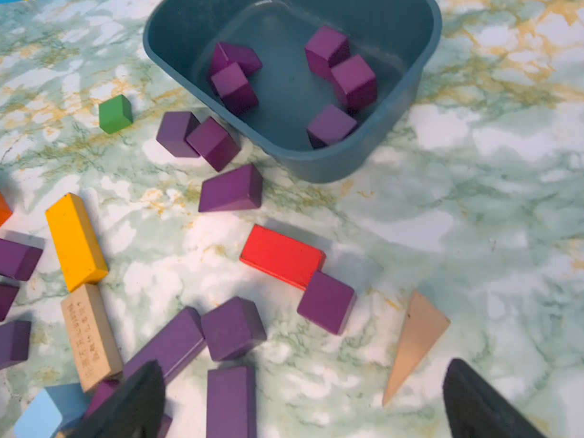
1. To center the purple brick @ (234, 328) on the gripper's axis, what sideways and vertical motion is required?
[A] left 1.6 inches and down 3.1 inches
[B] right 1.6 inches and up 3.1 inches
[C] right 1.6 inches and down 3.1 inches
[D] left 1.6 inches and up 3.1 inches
[A] left 1.6 inches and down 3.1 inches
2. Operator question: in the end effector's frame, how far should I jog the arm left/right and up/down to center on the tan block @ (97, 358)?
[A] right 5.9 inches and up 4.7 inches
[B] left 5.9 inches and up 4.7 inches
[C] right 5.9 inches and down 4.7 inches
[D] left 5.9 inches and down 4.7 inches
[D] left 5.9 inches and down 4.7 inches
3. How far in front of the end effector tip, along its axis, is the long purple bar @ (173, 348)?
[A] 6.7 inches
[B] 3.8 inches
[B] 3.8 inches
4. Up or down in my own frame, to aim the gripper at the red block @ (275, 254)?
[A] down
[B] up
[A] down
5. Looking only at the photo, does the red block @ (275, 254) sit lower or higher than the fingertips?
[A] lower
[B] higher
[B] higher
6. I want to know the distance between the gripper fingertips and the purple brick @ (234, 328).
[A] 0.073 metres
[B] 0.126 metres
[B] 0.126 metres
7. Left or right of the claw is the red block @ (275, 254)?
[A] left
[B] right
[A] left
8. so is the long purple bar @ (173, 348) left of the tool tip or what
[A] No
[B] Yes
[B] Yes
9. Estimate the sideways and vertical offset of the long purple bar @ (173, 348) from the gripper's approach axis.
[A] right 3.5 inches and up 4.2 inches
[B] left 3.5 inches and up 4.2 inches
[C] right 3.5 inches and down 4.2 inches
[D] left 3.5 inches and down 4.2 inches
[D] left 3.5 inches and down 4.2 inches
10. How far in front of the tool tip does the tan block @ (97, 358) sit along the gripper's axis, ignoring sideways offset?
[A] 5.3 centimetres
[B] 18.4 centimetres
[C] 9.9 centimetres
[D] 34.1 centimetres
[C] 9.9 centimetres
